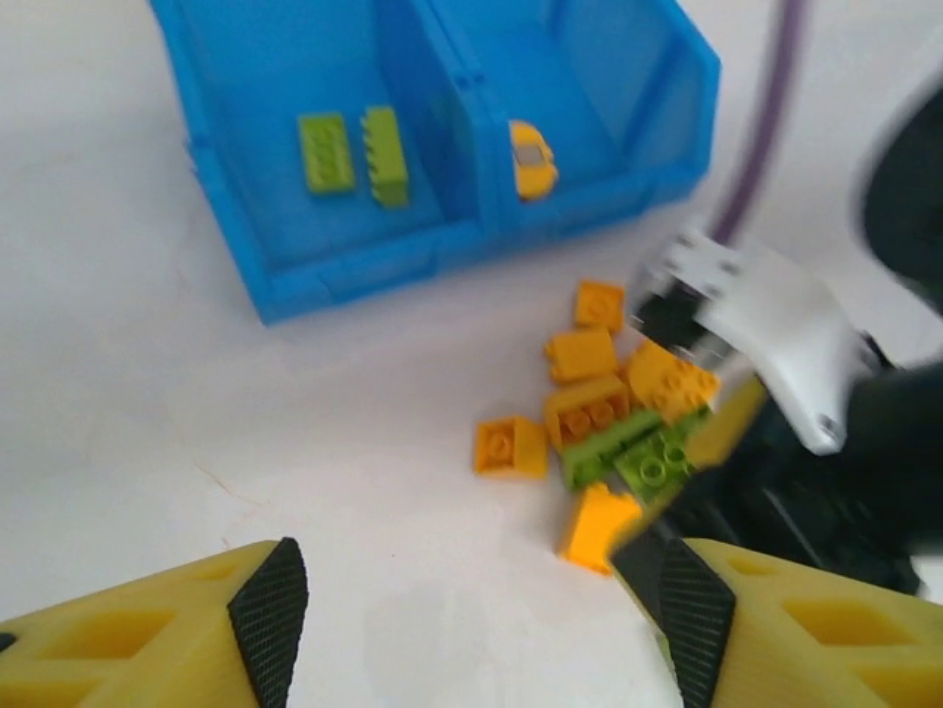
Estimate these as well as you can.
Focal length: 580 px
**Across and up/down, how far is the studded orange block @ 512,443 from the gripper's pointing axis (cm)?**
Right 2.0 cm and down 12.2 cm

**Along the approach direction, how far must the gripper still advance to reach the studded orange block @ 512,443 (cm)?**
21.3 cm

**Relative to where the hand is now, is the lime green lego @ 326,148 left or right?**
Left

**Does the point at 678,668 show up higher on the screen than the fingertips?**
No

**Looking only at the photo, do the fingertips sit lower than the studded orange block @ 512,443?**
Yes

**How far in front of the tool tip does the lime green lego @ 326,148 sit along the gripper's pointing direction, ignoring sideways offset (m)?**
0.366 m

